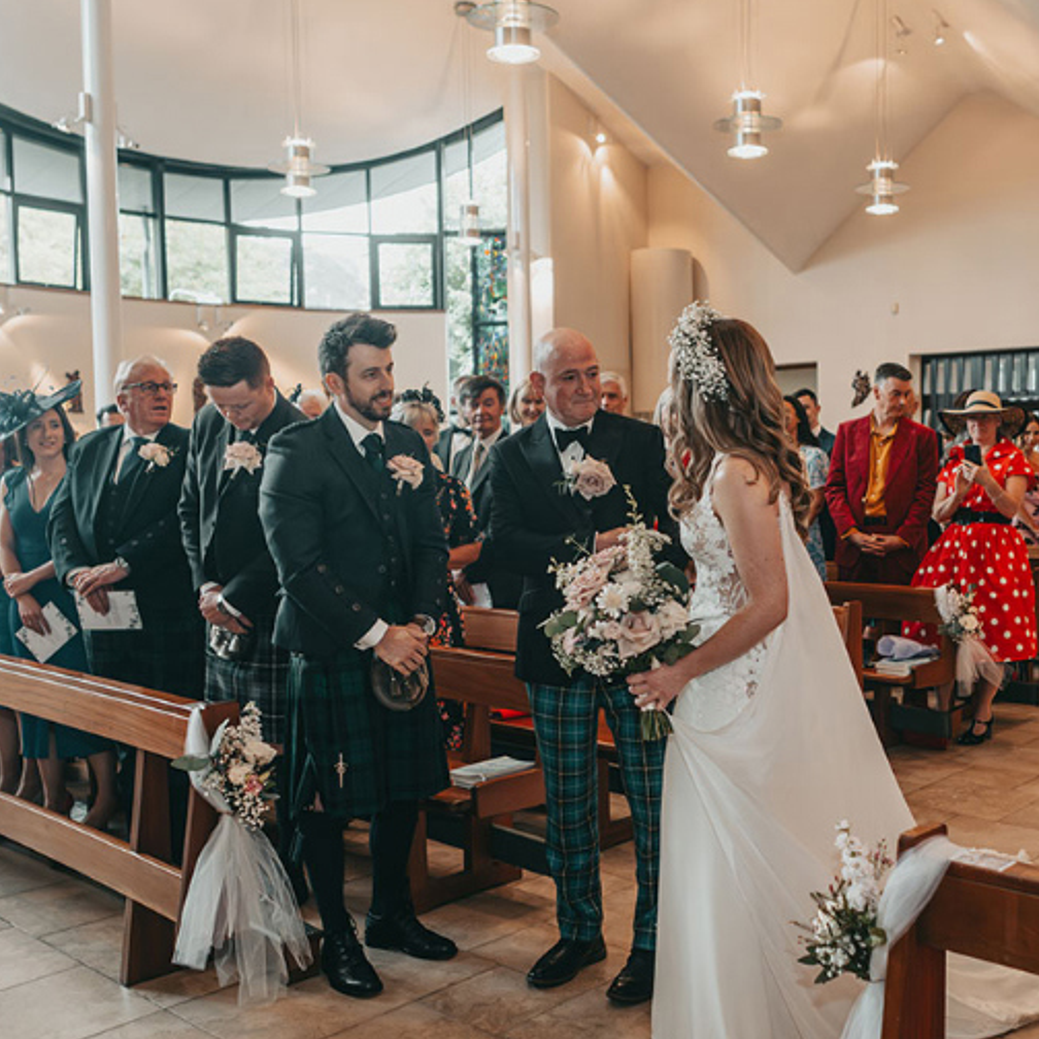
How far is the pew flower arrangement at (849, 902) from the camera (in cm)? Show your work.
Edges: (879, 840), (831, 981)
Actual size ~ 22.2 cm
Apparent size = sqrt((879 - 831)**2 + (981 - 840)**2) = 149 px
Focal length ~ 1150 px
Depth = focal length * actual size / apparent size = 1150 * 22.2 / 149 = 171.3 cm
